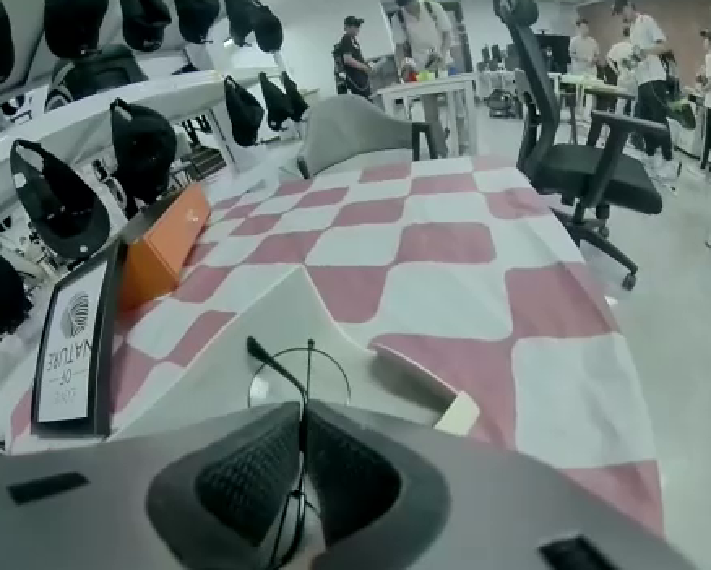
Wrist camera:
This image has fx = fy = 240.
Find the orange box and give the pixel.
<163, 244>
